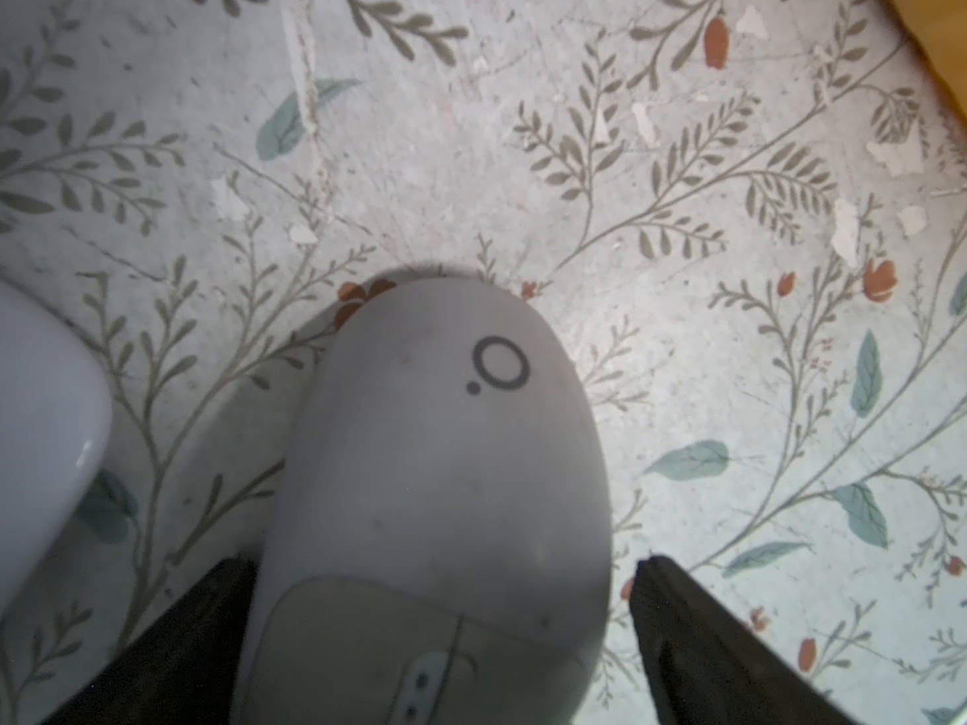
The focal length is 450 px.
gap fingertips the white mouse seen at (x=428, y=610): 1.3 in
